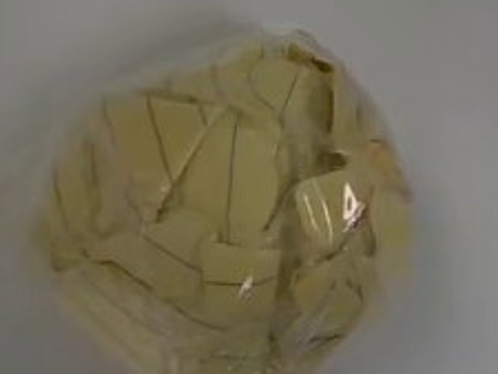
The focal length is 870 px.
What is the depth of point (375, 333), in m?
0.19
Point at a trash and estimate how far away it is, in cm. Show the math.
Location: (224, 222)
Endpoints: (104, 337), (356, 85)
Span in the image = √((356 − 104)² + (337 − 85)²) = 356 px
Physical span ≈ 5.8 cm
Distance from the camera = focal length × physical span ÷ span in the image = 870 × 5.8 ÷ 356 = 14.2 cm
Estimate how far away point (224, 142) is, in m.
0.13
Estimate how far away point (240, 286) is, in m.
0.13
